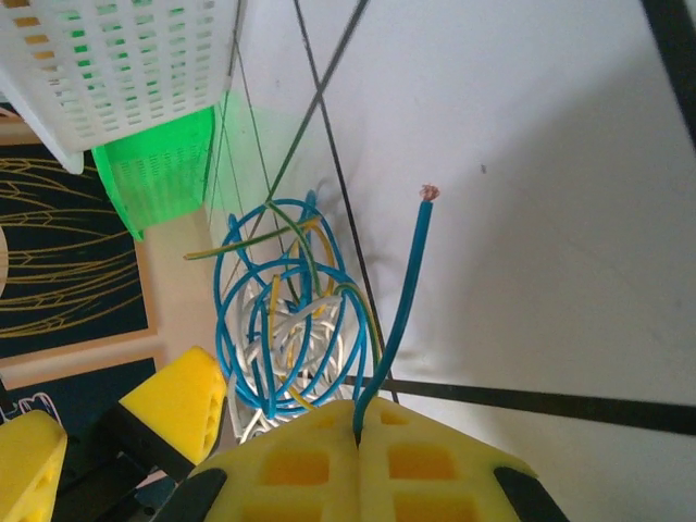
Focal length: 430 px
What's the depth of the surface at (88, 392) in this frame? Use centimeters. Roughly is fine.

60

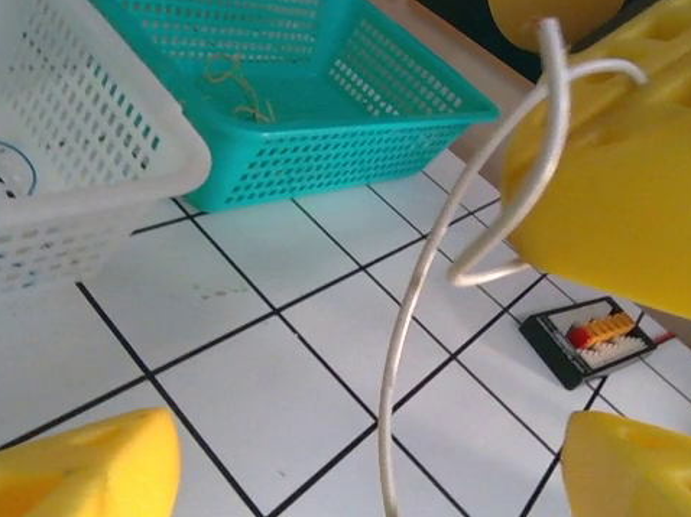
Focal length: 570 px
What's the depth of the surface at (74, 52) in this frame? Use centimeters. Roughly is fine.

36

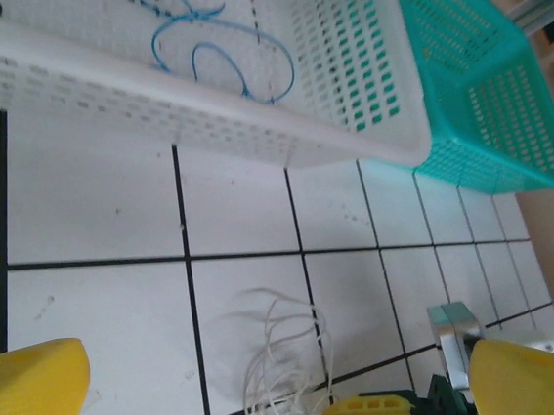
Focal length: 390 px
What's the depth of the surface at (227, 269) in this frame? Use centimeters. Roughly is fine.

26

